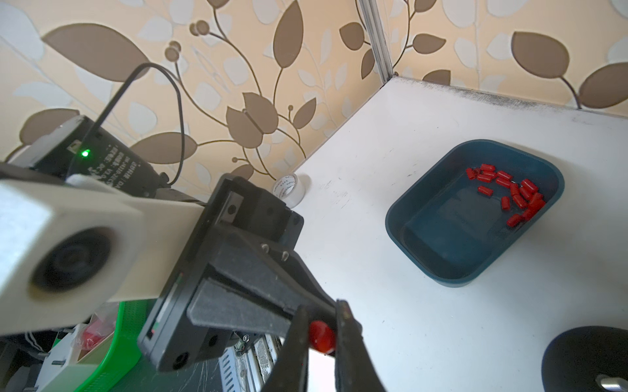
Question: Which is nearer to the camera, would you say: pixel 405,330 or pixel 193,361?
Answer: pixel 193,361

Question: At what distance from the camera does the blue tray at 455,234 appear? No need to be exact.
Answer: 0.40 meters

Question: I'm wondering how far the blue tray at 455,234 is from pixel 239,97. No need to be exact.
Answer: 0.62 meters

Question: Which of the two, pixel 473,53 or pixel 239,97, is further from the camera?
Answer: pixel 239,97

